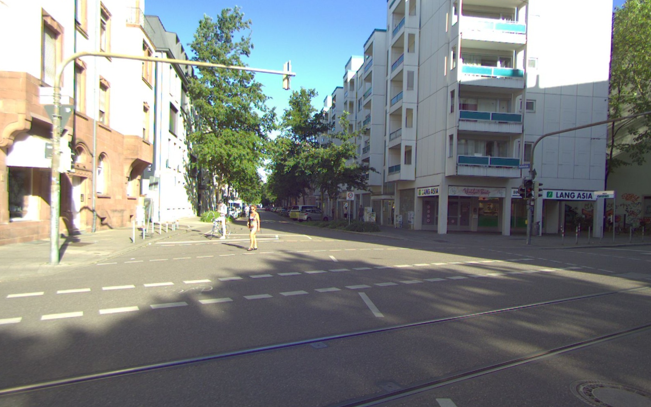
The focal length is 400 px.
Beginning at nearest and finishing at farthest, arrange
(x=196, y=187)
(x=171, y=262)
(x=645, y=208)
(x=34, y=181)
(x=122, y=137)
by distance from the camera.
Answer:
(x=171, y=262)
(x=34, y=181)
(x=122, y=137)
(x=645, y=208)
(x=196, y=187)

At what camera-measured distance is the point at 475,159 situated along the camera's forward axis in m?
26.4

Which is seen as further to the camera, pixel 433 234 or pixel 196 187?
pixel 196 187

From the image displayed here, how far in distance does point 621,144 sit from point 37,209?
45.8 metres

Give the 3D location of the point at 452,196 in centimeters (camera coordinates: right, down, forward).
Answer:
(992, -51, 3226)

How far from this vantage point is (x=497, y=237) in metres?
22.9

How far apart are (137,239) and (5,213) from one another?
455 centimetres

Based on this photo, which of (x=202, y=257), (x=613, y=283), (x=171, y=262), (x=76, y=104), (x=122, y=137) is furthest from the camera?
(x=122, y=137)

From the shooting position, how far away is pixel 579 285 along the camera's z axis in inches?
330

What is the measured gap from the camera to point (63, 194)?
16343 mm

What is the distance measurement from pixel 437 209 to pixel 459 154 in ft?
12.2

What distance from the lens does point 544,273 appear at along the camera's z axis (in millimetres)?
9815

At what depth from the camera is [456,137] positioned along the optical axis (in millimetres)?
28126

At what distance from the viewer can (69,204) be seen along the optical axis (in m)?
17.7

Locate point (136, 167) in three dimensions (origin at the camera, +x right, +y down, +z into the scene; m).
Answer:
(-12.29, -2.24, 25.77)

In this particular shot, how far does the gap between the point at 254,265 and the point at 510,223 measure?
28843mm

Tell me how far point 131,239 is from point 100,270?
7.82m

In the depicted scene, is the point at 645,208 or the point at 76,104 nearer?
the point at 76,104

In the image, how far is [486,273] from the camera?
9437 millimetres

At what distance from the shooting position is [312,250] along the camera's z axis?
43.0ft

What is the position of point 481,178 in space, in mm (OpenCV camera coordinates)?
(10555, -1624, 27968)

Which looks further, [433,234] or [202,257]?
[433,234]

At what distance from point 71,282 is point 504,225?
26941mm
